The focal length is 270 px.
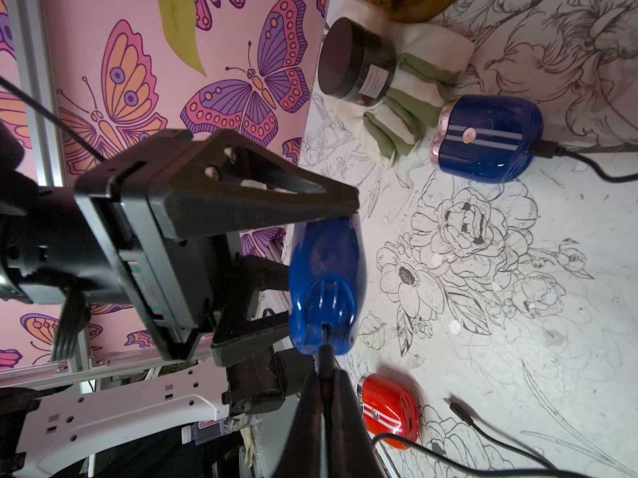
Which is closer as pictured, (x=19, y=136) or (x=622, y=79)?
(x=622, y=79)

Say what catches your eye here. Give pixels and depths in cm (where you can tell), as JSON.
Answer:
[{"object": "black cable plug", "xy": [325, 355]}, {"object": "black jar", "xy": [353, 66], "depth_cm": 26.6}]

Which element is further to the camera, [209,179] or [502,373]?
[502,373]

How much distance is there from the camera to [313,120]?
1.563 ft

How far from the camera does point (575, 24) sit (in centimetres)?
16.3

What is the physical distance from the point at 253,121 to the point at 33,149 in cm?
33.9

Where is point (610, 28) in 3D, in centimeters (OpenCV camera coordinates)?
(16.9, -11.4, 14.9)

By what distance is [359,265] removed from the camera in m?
0.113

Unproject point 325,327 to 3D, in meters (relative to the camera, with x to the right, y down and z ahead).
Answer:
(0.003, 0.033, 0.108)

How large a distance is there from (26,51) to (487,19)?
1.822 ft

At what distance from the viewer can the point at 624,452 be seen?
0.486 feet

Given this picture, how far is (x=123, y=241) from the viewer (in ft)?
0.351

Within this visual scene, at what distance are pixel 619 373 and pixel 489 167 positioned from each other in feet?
0.435

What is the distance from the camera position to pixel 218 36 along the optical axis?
18.21 inches

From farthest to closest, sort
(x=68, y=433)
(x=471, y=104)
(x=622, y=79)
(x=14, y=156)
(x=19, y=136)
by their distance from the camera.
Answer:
(x=19, y=136), (x=68, y=433), (x=471, y=104), (x=622, y=79), (x=14, y=156)

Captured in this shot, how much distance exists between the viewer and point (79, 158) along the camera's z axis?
18.27 inches

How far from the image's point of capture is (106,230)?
4.02 inches

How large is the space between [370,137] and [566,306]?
0.232 m
